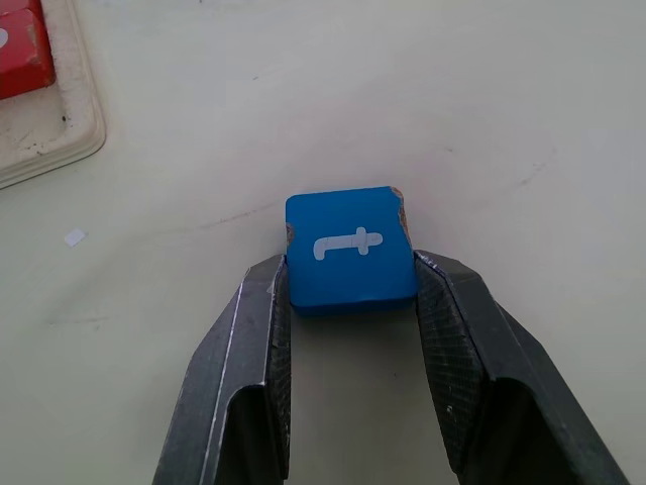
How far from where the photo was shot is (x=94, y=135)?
0.132m

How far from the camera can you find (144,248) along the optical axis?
0.118 metres

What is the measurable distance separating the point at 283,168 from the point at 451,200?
2.10 inches

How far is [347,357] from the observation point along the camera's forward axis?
102mm

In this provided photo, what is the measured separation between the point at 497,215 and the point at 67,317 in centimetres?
12.6

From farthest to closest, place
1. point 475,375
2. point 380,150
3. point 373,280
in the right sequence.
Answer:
point 380,150
point 373,280
point 475,375

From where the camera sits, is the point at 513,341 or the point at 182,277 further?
the point at 182,277

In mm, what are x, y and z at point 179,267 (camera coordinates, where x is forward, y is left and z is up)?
(115, 40, -7)

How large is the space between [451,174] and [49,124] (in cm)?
13.4

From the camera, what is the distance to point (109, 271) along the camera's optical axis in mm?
116

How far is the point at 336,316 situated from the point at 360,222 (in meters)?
0.027

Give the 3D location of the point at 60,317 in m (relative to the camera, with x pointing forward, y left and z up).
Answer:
(0.110, 0.072, -0.021)

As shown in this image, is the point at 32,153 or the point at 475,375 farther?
the point at 32,153

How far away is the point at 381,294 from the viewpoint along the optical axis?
92 mm

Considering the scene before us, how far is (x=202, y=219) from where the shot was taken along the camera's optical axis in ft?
0.399

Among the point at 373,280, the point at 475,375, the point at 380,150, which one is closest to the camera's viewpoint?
the point at 475,375

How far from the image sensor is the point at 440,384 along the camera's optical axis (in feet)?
0.242

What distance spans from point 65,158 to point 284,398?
4.36 inches

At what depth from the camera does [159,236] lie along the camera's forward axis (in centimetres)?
12.0

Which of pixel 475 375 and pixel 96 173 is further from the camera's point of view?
pixel 96 173

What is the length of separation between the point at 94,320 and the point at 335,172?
3.25 inches

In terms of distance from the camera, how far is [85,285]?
0.375 ft

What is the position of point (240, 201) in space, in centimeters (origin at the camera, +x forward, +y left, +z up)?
(12.4, 2.4, 1.3)
